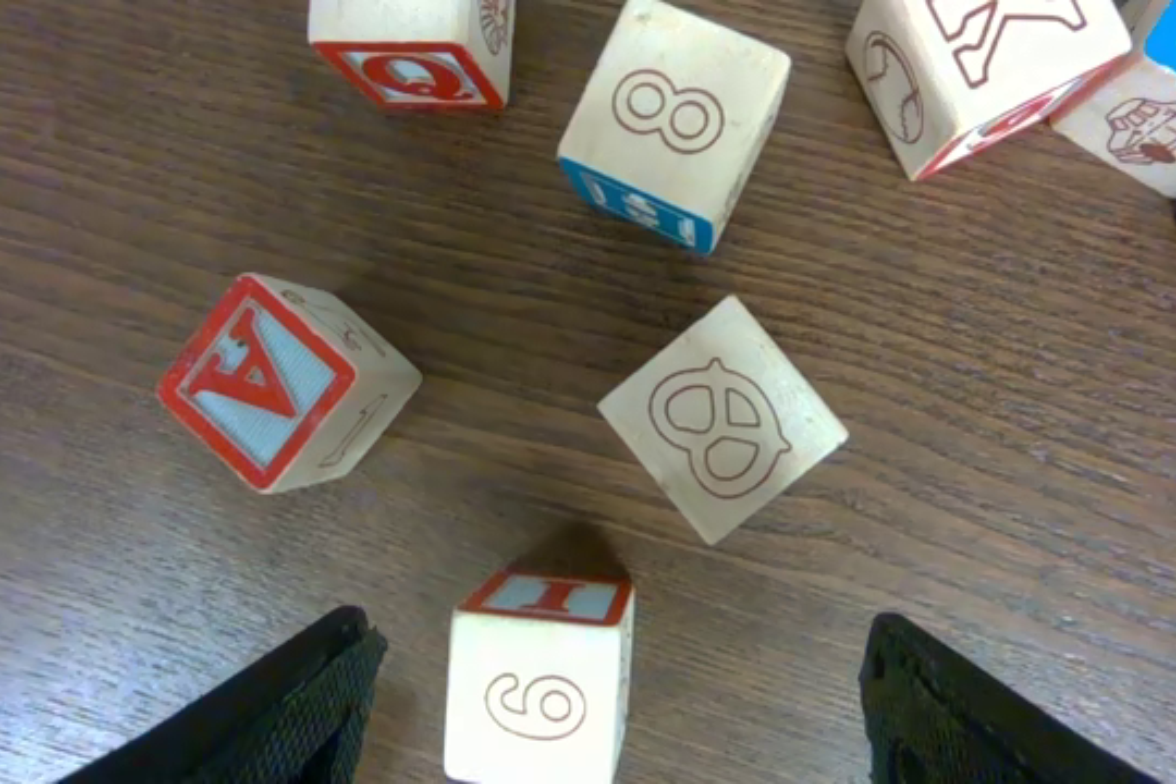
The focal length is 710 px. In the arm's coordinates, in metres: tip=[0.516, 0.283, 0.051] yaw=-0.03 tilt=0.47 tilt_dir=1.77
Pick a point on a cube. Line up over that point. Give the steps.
Cube: pixel (671, 123)
Spot straight below the gripper: (644, 561)
Error right in the picture ~ 0.007 m
Error up in the picture ~ 0.082 m
Picture right, in the arm's axes = (cos(yaw), sin(yaw)) = (cos(-0.03), sin(-0.03)) = (1.000, -0.030)
Picture up, in the arm's axes = (-sin(yaw), cos(yaw)) = (0.030, 1.000)
Move = error right * picture right + error up * picture up = 0.007 * (1.000, -0.030) + 0.082 * (0.030, 1.000) = (0.009, 0.082) m
New position = tip + move = (0.516, 0.283) + (0.009, 0.082) = (0.525, 0.365) m
Distance to move = sqrt(0.009**2 + 0.082**2) = 0.082 m
Lined up before moving (within 0.02 m)? 0.082 >= 0.02, so no
